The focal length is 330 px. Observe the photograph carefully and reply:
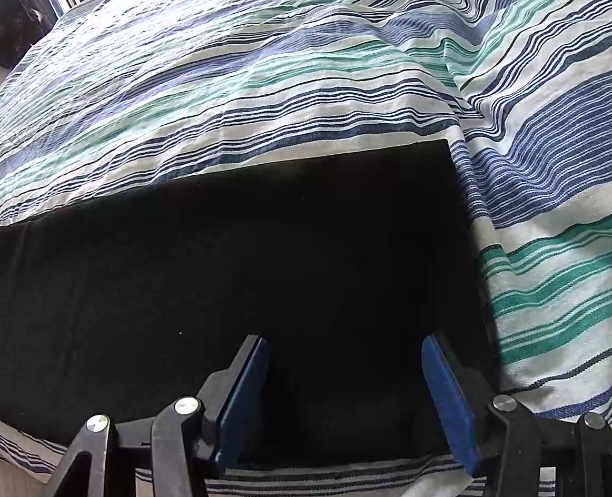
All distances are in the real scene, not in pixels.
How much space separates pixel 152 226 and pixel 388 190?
126 mm

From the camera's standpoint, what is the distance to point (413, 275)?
0.127 meters

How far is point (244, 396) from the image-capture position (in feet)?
0.293

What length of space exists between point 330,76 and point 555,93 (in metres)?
0.145

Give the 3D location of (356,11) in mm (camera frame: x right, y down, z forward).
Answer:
(45, -252, 277)

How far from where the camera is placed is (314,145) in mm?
169

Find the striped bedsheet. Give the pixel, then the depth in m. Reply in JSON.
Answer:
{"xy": [602, 212], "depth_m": 0.096}

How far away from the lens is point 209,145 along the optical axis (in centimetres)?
19.8

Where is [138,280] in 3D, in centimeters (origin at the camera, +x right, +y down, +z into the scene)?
(-8.9, 1.6, 15.6)

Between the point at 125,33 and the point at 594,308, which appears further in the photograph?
the point at 125,33

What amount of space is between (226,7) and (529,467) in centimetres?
56.8

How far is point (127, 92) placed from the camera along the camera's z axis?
12.04 inches

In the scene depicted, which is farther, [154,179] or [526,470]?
[154,179]

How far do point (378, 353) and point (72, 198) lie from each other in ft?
0.893

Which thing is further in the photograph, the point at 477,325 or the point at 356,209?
the point at 356,209

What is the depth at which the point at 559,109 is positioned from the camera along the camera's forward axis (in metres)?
0.114

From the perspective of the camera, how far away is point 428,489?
8.9 centimetres

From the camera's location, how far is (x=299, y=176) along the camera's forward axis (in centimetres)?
15.7
